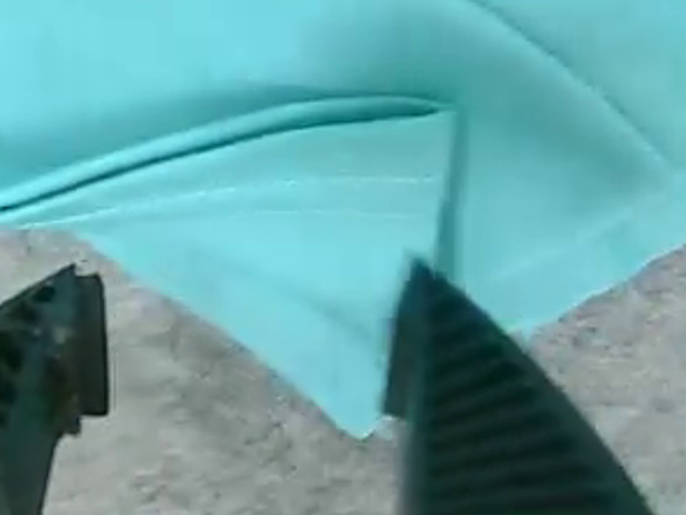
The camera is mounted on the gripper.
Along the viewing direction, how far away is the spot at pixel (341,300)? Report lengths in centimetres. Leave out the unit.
18.2
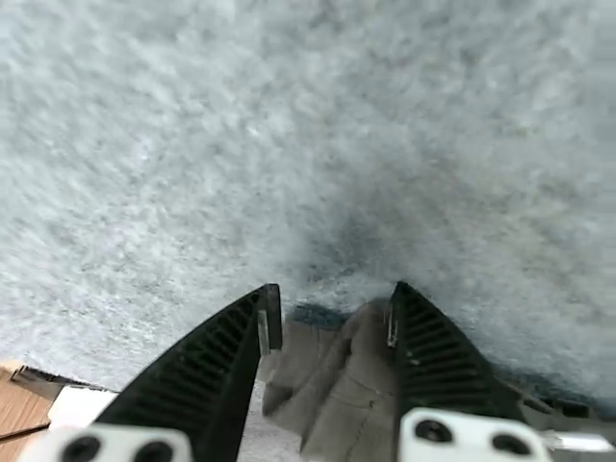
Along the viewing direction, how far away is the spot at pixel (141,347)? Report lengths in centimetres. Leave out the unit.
19.7
